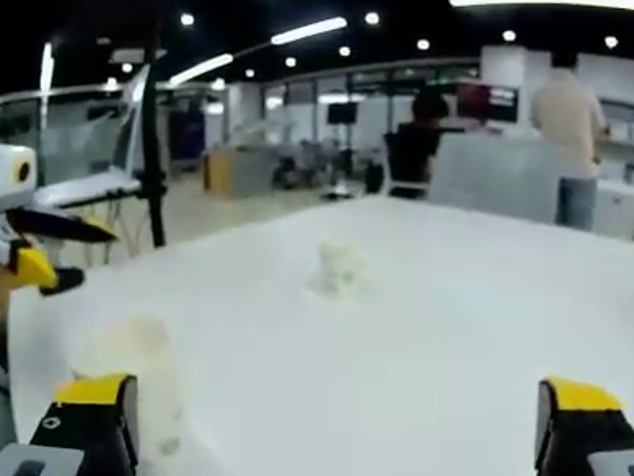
### checking depth order, the spot at (39, 307) or the spot at (171, 233) nearer the camera?
A: the spot at (171, 233) B: the spot at (39, 307)
B

### checking depth order, the spot at (201, 139) or the spot at (339, 277) nearer the camera?
A: the spot at (201, 139) B: the spot at (339, 277)
B

### checking depth order, the spot at (554, 273) or the spot at (242, 132) nearer the camera?
A: the spot at (242, 132) B: the spot at (554, 273)
B

### Report the depth value at the spot at (171, 67).
A: 10.36 meters B: 20.13 meters C: 39.10 meters D: 5.33 meters
D

### Say how far the spot at (554, 273) is from the spot at (201, 139).
A: 6.06 meters B: 0.69 meters C: 1.42 meters D: 2.94 meters
A

### I'm wondering how far the spot at (39, 307) is from the spot at (171, 67).
A: 2.96 meters B: 6.26 meters C: 1.40 meters D: 0.66 meters
B

